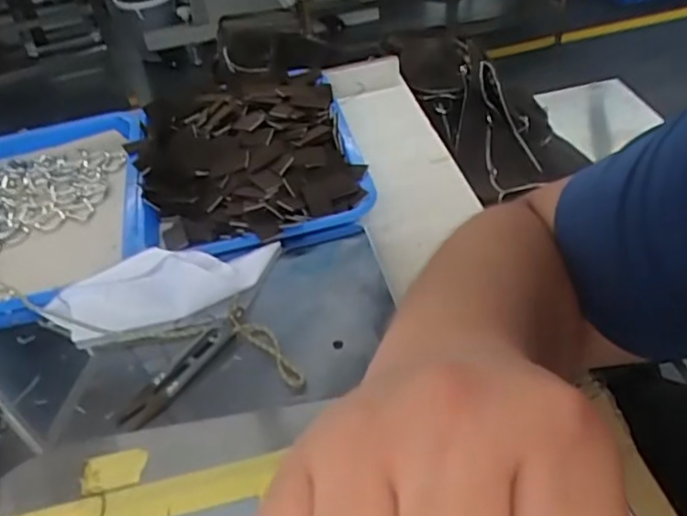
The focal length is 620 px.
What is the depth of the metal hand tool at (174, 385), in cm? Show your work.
Edge pixels: (121, 431), (226, 327)
True size across the view ≈ 10.6 cm
Size in pixels = √((226 − 121)² + (431 − 327)²) = 148 px
Distance = focal length × true size / size in pixels = 620 × 10.6 / 148 = 44.4 cm
